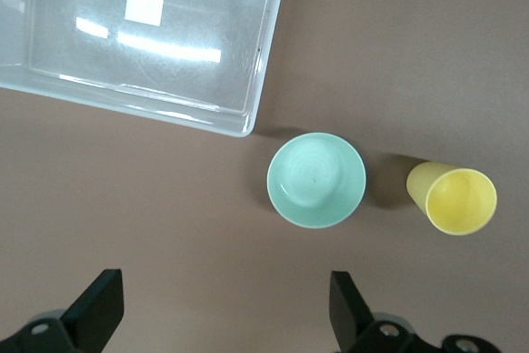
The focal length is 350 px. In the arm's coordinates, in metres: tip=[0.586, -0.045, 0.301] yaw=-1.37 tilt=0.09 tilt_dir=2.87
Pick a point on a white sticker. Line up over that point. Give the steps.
White sticker: at (143, 5)
Spot straight below the gripper: (250, 165)
Offset right in the image ≈ -0.129 m
Offset up in the image ≈ 0.206 m
Image right, in the arm's axes = (cos(yaw), sin(yaw)) = (cos(-1.37), sin(-1.37)) = (0.199, -0.980)
Image up, in the arm's axes = (-sin(yaw), cos(yaw)) = (0.980, 0.199)
Move = offset right · image right + offset up · image up = -0.129 · (0.199, -0.980) + 0.206 · (0.980, 0.199) = (0.176, 0.167) m
Target = tip + move = (0.586, -0.045) + (0.176, 0.167) = (0.762, 0.122) m
Distance to move = √(0.176² + 0.167²) = 0.243 m
Lined up to begin with (within 0.02 m)? 0.243 ≥ 0.02, so no
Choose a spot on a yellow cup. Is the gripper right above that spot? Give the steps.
Yellow cup: at (456, 197)
Spot straight below the gripper: (250, 165)
Offset right in the image ≈ 0.259 m
Offset up in the image ≈ -0.037 m
Image right, in the arm's axes = (cos(yaw), sin(yaw)) = (cos(-1.37), sin(-1.37)) = (0.199, -0.980)
Image up, in the arm's axes = (-sin(yaw), cos(yaw)) = (0.980, 0.199)
Move = offset right · image right + offset up · image up = 0.259 · (0.199, -0.980) + (-0.037) · (0.980, 0.199) = (0.015, -0.261) m
Target = tip + move = (0.586, -0.045) + (0.015, -0.261) = (0.601, -0.306) m
Distance to move = √(0.015² + (-0.261)²) = 0.261 m
Lined up (within 0.02 m)? 0.261 ≥ 0.02, so no
